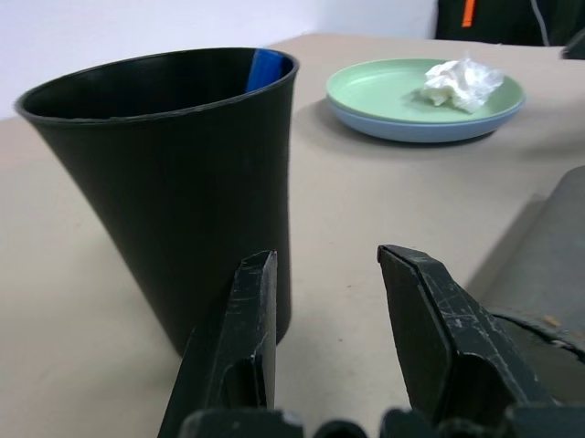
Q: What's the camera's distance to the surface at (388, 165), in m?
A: Its depth is about 0.295 metres.
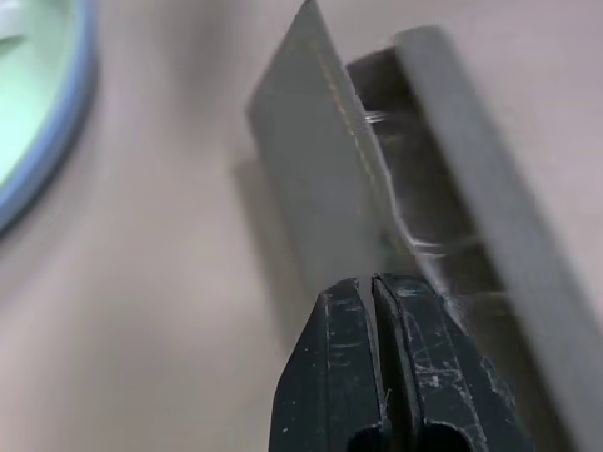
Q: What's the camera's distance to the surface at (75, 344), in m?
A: Its depth is about 0.175 metres.
